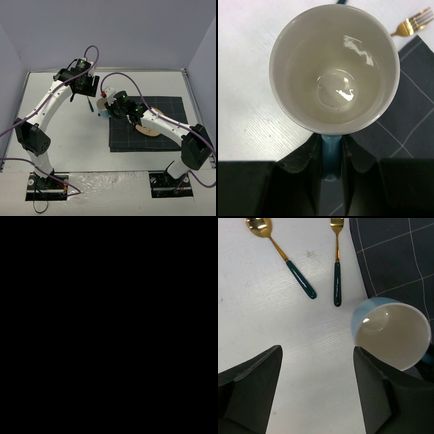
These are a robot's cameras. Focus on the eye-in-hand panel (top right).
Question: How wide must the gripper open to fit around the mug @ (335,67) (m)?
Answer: About 0.079 meters.

